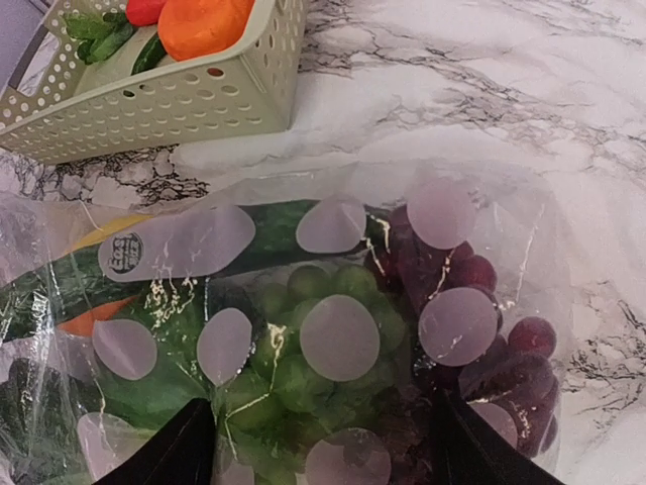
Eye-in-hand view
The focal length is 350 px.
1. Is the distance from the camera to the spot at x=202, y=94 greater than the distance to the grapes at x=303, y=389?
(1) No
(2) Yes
(2) Yes
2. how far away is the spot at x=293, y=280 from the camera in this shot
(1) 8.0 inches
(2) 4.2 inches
(2) 4.2 inches
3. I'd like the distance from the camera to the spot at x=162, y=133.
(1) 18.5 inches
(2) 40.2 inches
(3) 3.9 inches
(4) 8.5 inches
(4) 8.5 inches
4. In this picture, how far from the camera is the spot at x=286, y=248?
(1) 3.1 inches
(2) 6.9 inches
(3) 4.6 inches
(3) 4.6 inches
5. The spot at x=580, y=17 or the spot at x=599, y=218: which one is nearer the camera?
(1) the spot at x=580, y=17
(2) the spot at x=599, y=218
(2) the spot at x=599, y=218
